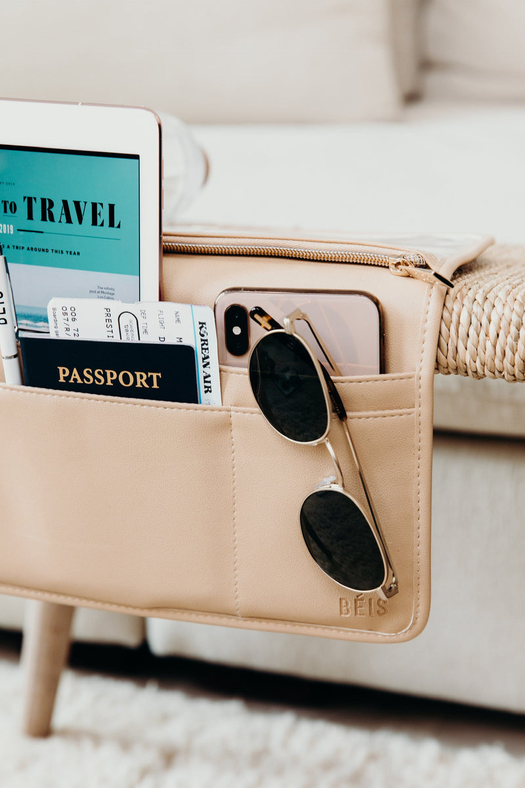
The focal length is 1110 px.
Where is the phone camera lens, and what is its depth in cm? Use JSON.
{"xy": [237, 329], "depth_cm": 50.1}
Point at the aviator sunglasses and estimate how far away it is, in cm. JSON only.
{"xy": [309, 425], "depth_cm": 48.1}
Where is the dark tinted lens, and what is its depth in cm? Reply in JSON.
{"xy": [288, 387], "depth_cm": 48.0}
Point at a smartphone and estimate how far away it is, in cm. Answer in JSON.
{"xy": [325, 316], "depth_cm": 49.0}
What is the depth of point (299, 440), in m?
0.48
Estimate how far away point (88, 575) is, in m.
0.54
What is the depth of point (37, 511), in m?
0.54
